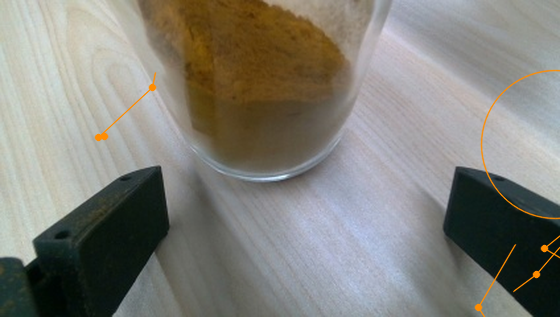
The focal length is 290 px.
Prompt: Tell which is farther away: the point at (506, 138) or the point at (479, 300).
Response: point at (506, 138)

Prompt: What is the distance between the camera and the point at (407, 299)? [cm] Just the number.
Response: 10.2

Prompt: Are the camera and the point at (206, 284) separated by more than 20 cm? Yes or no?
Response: no

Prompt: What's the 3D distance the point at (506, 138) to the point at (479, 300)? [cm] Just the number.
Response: 7.4

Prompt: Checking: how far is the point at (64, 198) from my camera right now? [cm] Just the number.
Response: 12.0

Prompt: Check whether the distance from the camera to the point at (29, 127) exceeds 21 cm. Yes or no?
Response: no

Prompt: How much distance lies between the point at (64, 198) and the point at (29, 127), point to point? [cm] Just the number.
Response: 4.5

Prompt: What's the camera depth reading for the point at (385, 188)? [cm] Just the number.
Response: 12.0

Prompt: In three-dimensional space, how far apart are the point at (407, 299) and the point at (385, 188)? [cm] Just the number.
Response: 4.2

